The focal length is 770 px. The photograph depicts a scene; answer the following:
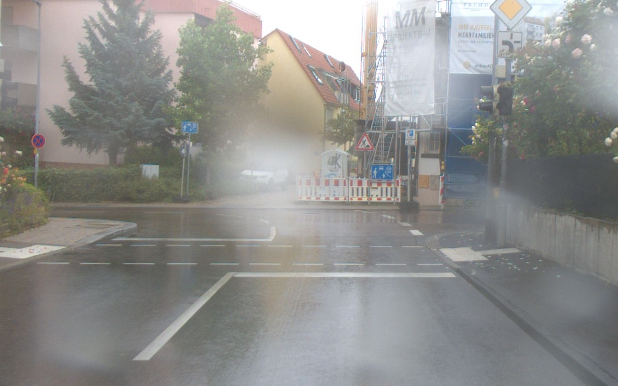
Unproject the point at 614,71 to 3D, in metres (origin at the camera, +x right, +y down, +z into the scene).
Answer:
(4.21, -1.59, 10.25)

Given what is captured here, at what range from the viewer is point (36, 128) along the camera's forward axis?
135 feet

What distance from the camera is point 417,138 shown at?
3080 cm

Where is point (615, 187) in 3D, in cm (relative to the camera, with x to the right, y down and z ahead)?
(393, -7, 959)

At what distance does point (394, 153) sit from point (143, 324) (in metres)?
29.0

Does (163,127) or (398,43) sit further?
(163,127)

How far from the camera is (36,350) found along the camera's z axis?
42026 millimetres

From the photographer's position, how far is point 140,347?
6800 millimetres

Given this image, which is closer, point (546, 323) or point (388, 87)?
point (546, 323)

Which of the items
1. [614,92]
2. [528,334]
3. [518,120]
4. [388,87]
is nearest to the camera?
[528,334]

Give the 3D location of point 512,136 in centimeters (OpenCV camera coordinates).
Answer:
(407, -107, 1506)

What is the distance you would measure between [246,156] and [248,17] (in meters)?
9.08

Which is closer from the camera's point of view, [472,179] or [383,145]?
[472,179]

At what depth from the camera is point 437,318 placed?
816cm

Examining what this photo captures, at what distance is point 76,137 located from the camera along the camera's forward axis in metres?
35.0

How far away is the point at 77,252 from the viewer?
589 inches

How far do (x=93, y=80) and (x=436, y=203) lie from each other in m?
17.4

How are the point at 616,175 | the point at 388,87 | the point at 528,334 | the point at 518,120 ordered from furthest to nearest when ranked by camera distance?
the point at 388,87
the point at 518,120
the point at 616,175
the point at 528,334

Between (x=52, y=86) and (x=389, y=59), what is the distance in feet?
64.8

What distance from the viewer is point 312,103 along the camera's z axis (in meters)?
57.4

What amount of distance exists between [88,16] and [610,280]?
121 feet

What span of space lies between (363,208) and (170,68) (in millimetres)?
19007

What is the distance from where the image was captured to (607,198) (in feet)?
32.2
